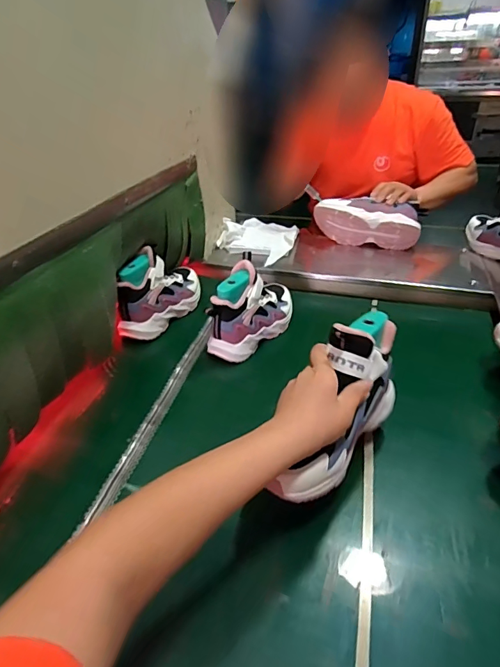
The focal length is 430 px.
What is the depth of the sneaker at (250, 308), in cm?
76.5
